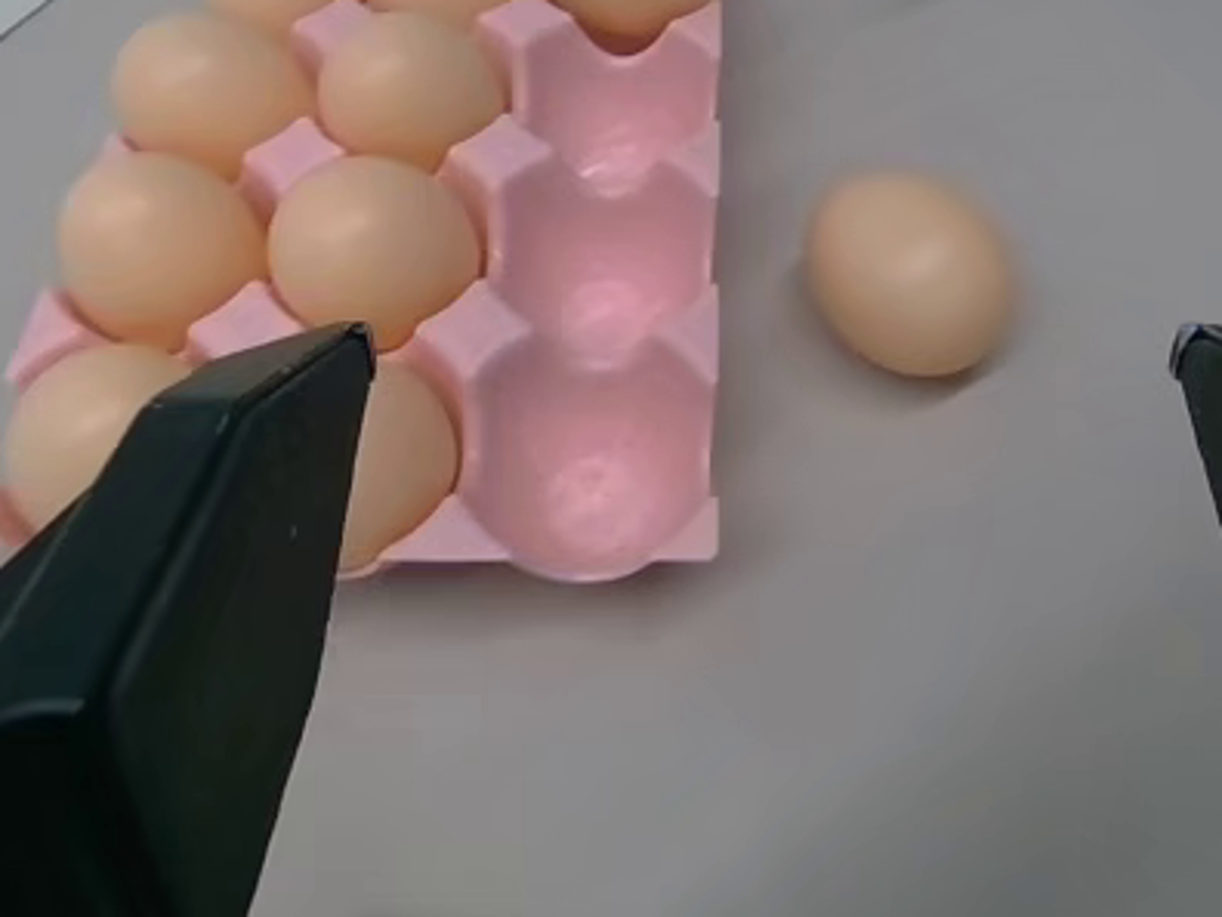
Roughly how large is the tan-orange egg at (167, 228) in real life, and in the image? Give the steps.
True size: about 3.6 cm
Endpoints: (78, 305), (221, 182)
Size in pixels = sqrt((221 - 78)^2 + (305 - 182)^2) = 189 px
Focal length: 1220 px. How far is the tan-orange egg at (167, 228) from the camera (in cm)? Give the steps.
Depth = focal length * true size / size in pixels = 1220 * 3.6 / 189 = 23.2 cm
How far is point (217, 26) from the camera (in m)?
0.269
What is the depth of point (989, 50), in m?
0.318
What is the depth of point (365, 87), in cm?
25.3
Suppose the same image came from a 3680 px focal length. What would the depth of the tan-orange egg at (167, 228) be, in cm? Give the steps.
Depth = focal length * true size / size in pixels = 3680 * 3.6 / 189 = 70.1 cm
